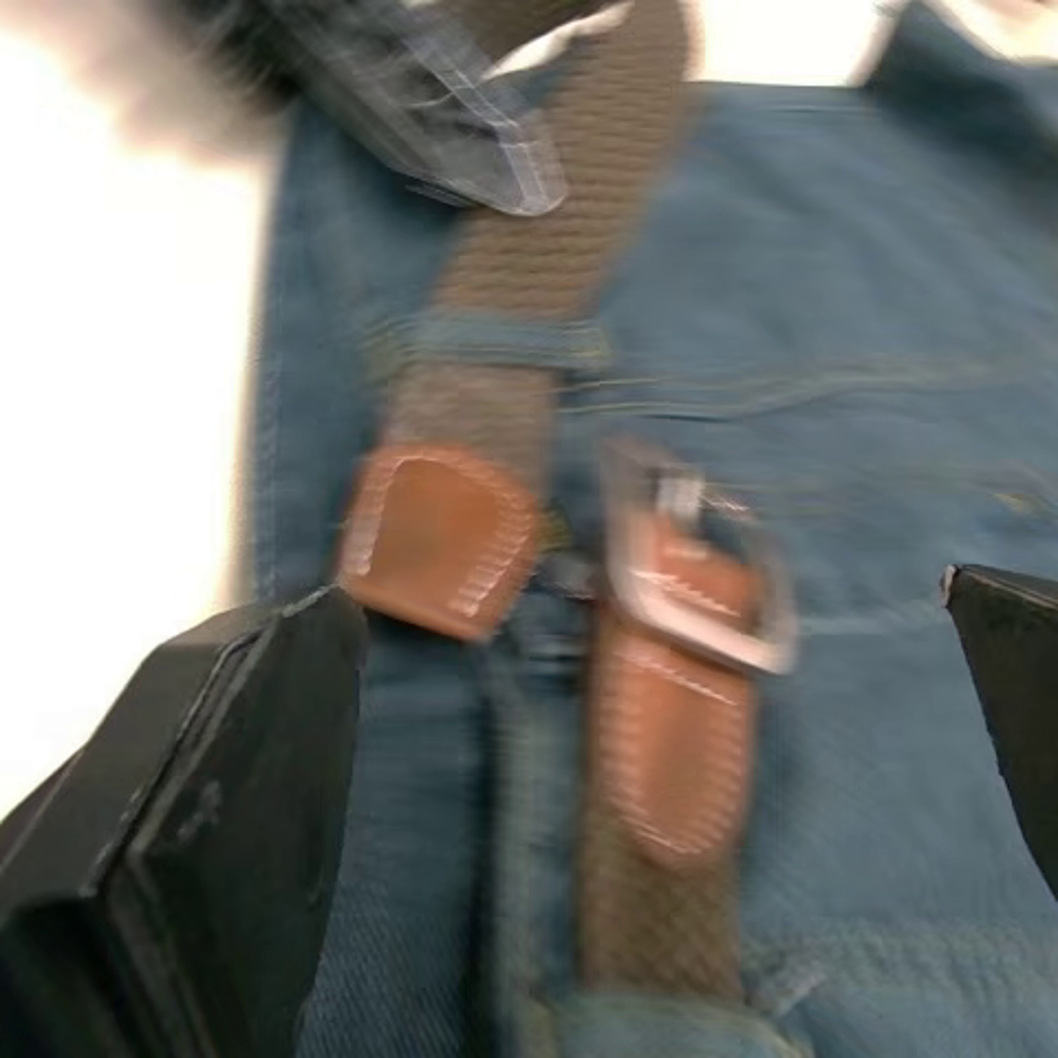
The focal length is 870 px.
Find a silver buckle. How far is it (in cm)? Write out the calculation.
Position in the image: (646, 479)
Opposite edges: (606, 513), (795, 613)
Span in the image = sqrt((795 - 606)^2 + (613 - 513)^2) = 214 px
Real span: about 4.3 cm
Depth = focal length * real span / span in the image = 870 * 4.3 / 214 = 17.5 cm
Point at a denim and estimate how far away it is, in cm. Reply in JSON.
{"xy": [931, 309], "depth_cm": 27.0}
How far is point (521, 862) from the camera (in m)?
0.128
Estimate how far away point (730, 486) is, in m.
0.192
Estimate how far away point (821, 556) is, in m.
0.186
